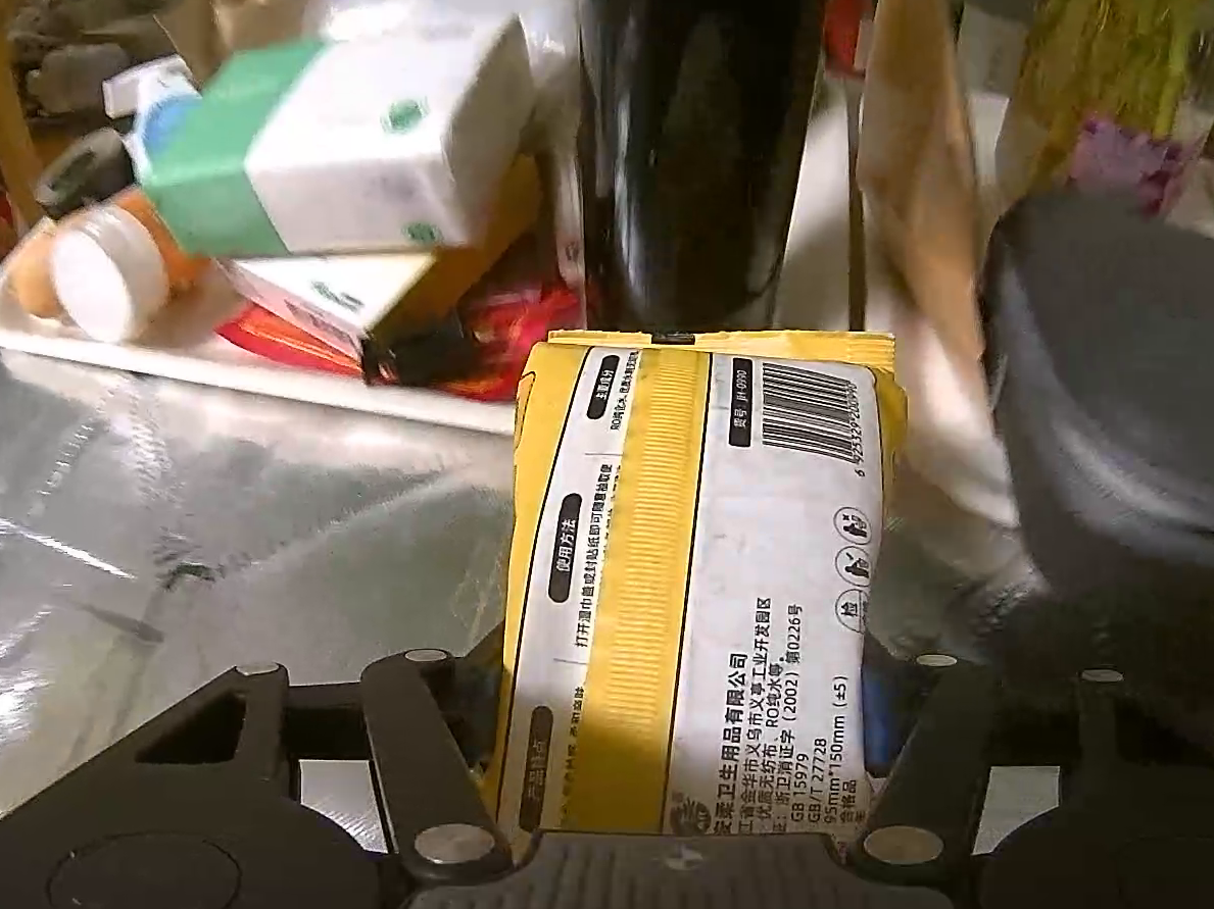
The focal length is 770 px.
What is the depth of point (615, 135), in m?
0.195
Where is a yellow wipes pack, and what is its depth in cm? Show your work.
Position in the image: (700, 487)
Edges: (509, 572), (866, 603)
Span in pixels = sqrt((866 - 509)^2 + (603 - 572)^2) = 358 px
Physical span ≈ 5.4 cm
Distance = focal length * physical span / span in pixels = 770 * 5.4 / 358 = 11.6 cm
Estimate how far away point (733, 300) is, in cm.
23.0
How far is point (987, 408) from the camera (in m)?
0.235
